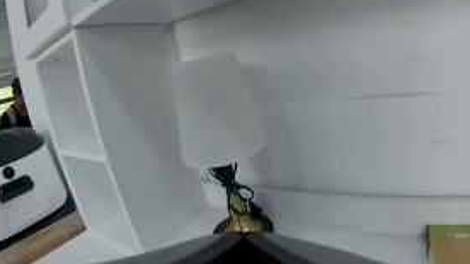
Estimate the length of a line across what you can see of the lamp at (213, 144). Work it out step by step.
True span ≈ 14.1 cm
Edge pixels: (180, 148), (265, 140)
Span in the image = √((265 - 180)² + (148 - 140)²) = 85 px
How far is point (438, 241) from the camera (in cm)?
35.7
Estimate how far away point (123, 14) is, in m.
0.41
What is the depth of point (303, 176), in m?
0.53
